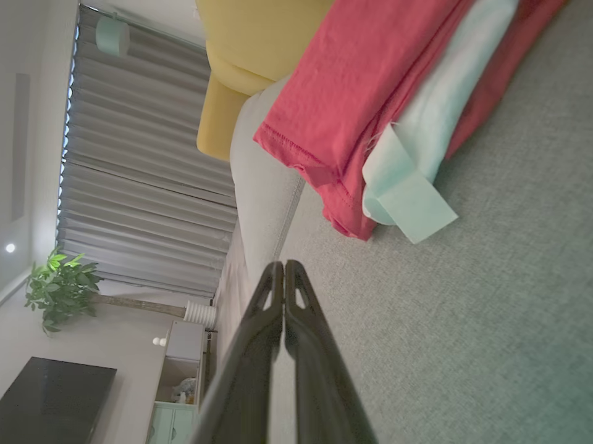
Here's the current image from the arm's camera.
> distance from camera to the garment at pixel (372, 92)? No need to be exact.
17 centimetres
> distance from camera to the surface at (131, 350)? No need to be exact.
288 centimetres
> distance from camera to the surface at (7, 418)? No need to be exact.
187 centimetres
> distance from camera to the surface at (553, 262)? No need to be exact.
12 centimetres
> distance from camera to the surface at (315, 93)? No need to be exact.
20 centimetres
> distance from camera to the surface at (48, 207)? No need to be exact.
334 centimetres
